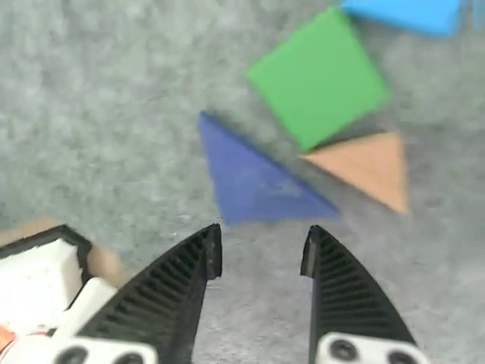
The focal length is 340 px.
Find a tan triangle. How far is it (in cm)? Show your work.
Pixel: (367, 167)
Endpoints: (352, 186), (383, 132)
Apparent size = sqrt((383 - 352)**2 + (186 - 132)**2) = 62 px
Real size ~ 2.3 cm
Distance = focal length * real size / apparent size = 340 * 2.3 / 62 = 12.6 cm
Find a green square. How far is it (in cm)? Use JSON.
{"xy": [318, 76], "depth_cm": 11.8}
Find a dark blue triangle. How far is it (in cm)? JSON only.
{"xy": [254, 183], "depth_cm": 14.2}
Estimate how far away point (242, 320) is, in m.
0.189
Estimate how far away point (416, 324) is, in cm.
17.9
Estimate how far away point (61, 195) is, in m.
0.159
